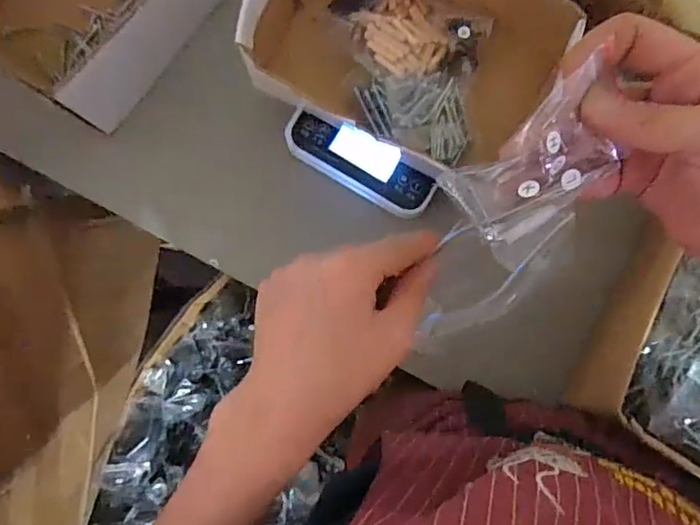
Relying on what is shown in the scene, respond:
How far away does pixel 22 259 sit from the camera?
47.4cm

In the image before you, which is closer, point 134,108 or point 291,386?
point 291,386

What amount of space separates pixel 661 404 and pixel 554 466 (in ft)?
0.520

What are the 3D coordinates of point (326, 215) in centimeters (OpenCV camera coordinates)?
(-2.0, -4.6, 52.0)

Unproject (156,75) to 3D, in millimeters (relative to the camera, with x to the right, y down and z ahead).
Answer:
(-171, -170, 506)

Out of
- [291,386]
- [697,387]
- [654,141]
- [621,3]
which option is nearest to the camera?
[654,141]

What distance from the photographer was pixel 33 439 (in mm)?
425

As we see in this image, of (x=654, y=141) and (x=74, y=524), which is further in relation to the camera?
(x=74, y=524)

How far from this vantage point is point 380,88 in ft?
1.472

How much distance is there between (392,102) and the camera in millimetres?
447

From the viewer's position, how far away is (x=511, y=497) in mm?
242

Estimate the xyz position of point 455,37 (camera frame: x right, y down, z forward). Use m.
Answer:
(0.092, -0.193, 0.448)

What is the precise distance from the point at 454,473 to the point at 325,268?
139 millimetres

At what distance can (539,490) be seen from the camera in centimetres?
25.2

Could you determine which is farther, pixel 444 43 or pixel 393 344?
pixel 444 43

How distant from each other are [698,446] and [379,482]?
241mm

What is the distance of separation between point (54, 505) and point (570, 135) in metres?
0.473

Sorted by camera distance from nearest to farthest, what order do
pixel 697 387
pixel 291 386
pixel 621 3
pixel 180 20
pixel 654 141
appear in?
1. pixel 654 141
2. pixel 291 386
3. pixel 697 387
4. pixel 621 3
5. pixel 180 20

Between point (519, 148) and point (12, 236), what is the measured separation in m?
0.427

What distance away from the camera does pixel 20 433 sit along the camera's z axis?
0.412 m

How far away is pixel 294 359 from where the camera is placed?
0.909 ft

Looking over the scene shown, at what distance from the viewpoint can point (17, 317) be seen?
17.47 inches

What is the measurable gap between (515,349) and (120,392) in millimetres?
438
